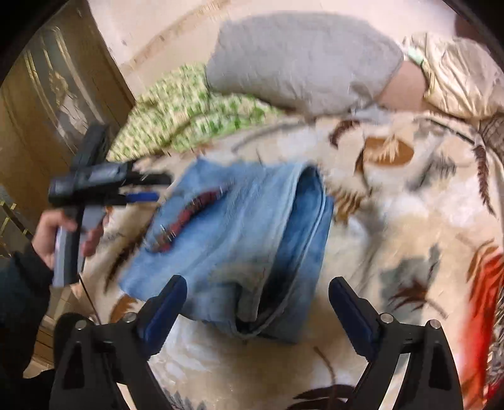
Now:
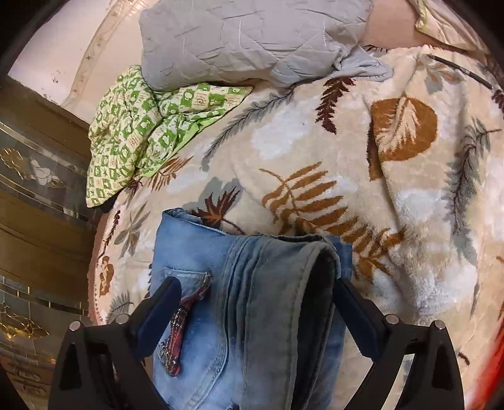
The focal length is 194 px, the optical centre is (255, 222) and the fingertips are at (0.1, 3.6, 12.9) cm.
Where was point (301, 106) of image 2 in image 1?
[319, 130]
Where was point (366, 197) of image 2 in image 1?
[349, 180]
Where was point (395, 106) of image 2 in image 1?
[383, 140]
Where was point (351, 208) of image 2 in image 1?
[338, 184]
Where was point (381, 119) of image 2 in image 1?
[371, 146]
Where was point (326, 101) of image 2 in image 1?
[337, 131]
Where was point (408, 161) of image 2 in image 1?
[383, 168]
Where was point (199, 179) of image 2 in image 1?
[227, 159]
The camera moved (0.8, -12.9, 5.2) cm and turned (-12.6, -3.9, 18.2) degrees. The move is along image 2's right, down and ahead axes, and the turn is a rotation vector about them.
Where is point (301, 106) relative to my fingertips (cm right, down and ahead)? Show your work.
Match in image 1: (319, 130)
Lens distortion: noticeable, but triangulation still works here
With the camera's turn undone = (319, 130) rotated by (12.6, 3.9, -18.2) degrees = (300, 46)
Disparity in y = 46 - 106 = -60 px
Pixels from centre = 46 - 222 = -176 px
Depth = (focal length × move down - pixels from centre × move ahead) / disparity = (194 × (-12.9) - (-176) × 5.2) / (-60) = (-2502.6 - (-915.2)) / (-60) = -1587.4 / (-60) = 26.5 cm
Right of the camera ≈ 7.5 cm
Down from the camera ≈ -18.5 cm
Offset = (right, down, depth) - fingertips = (7.5, -18.5, 26.5) - (0.1, 3.6, 12.9) = (7.4, -22.1, 13.6) cm
Between the fingers? no
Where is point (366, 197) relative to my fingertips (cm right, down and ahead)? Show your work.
Match in image 1: (349, 180)
Lens distortion: too large to triangulate
Depth by eye ≈ 17.0 cm
Right of the camera ≈ 11.1 cm
Down from the camera ≈ -2.4 cm
Offset = (right, down, depth) - fingertips = (11.1, -2.4, 17.0) - (0.1, 3.6, 12.9) = (11.0, -6.0, 4.1) cm
Between the fingers? no
